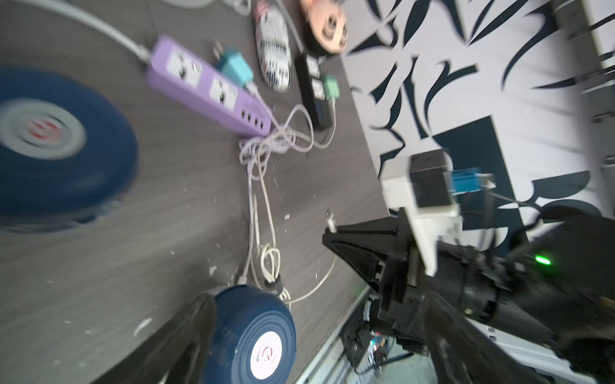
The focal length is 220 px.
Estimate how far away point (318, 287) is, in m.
0.383
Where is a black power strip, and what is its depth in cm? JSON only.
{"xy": [306, 63], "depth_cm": 45.7}
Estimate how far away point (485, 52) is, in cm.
50.3
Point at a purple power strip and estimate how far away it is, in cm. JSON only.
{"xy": [180, 75], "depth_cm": 25.2}
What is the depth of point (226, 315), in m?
0.165
